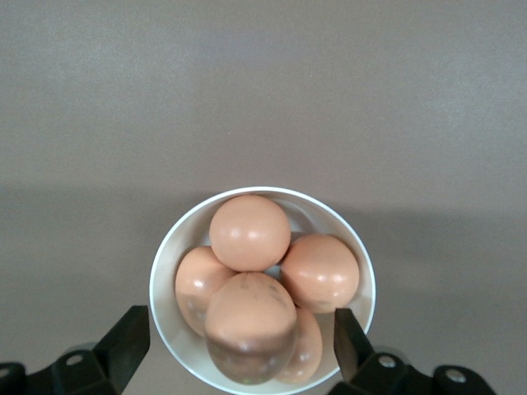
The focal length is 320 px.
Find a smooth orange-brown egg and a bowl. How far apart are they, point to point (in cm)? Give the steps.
Smooth orange-brown egg: at (251, 327), depth ≈ 13.2 cm
Bowl: at (310, 216), depth ≈ 19.5 cm
Difference across the image ≈ 5.4 cm
Depth difference = 19.5 − 13.2 = 6.3 cm
Total distance = √(difference across the image² + depth difference²) = √(5.4² + 6.3²) = 8.3 cm
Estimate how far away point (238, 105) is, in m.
0.19
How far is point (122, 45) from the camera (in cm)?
18.7
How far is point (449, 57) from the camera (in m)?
0.19
